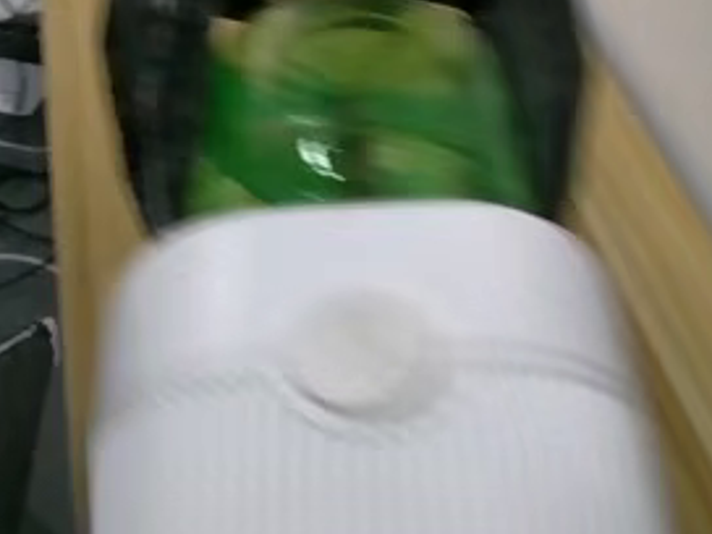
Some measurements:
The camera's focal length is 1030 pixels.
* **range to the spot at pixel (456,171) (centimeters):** 13.5
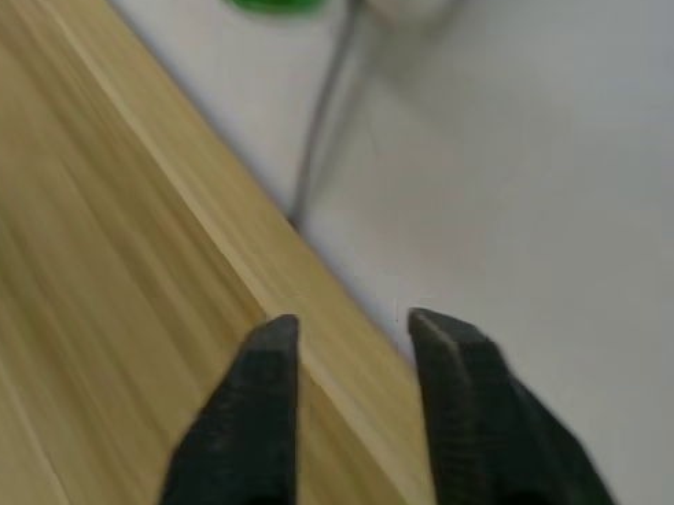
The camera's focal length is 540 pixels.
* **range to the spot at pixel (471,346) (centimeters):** 8.1
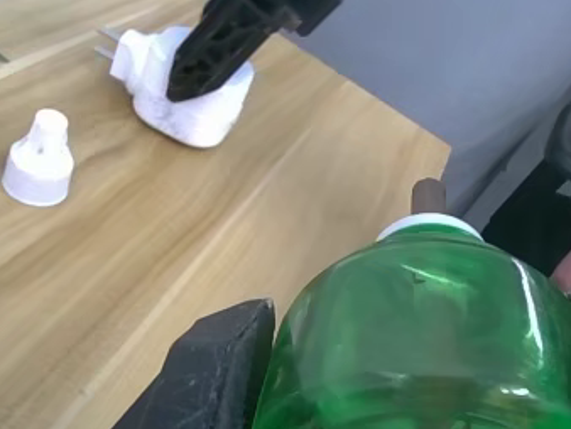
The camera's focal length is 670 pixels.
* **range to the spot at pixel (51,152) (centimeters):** 30.5
